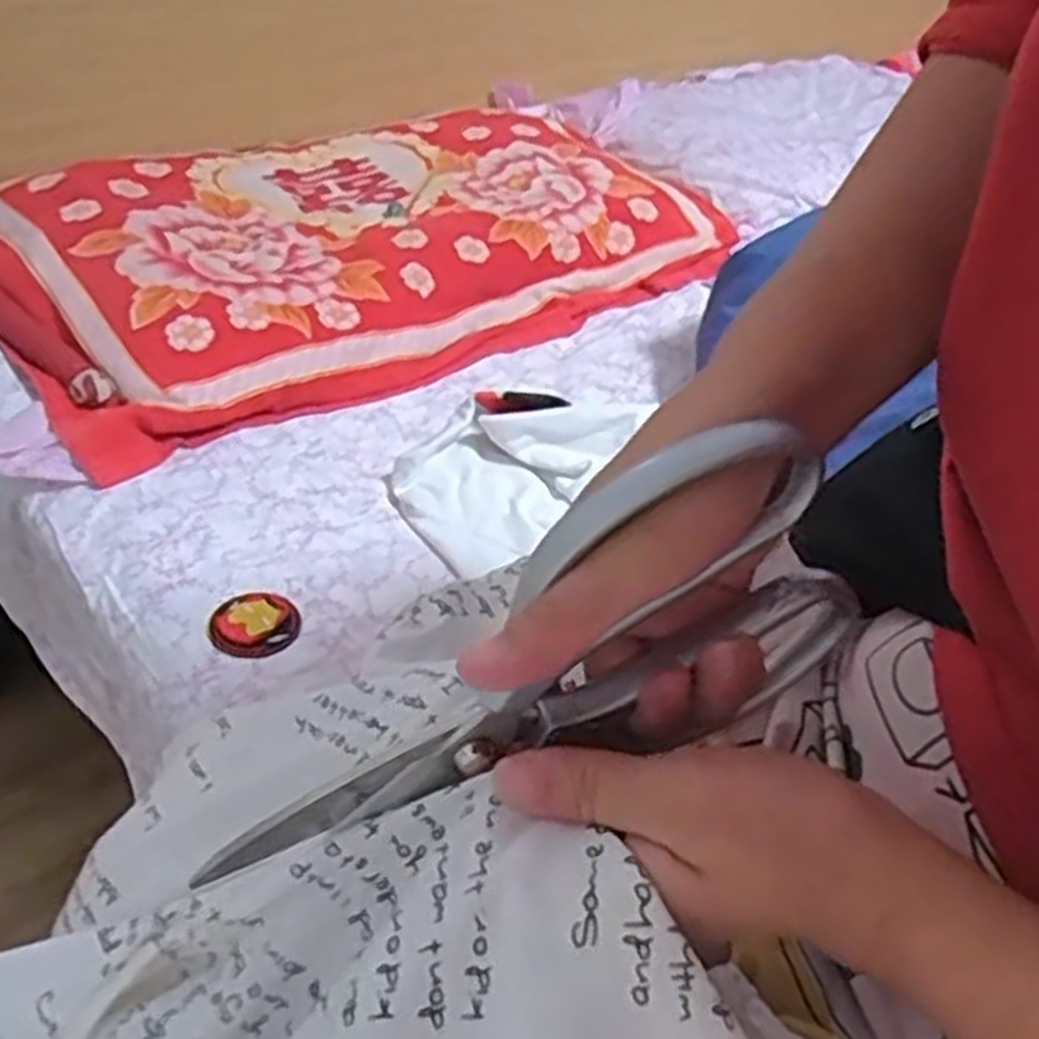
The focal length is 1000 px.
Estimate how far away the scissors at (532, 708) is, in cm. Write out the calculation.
Edge pixels: (196, 874), (810, 504)
Real span across the view ≈ 20.9 cm
Span in pixels = √((810 − 196)² + (874 − 504)²) = 717 px
Distance from the camera = focal length × real span / span in pixels = 1000 × 20.9 / 717 = 29.1 cm
